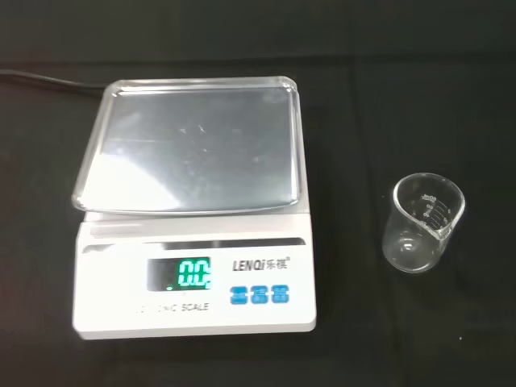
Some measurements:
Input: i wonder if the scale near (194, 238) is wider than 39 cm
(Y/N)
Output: N
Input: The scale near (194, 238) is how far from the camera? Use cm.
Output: 39.5 cm
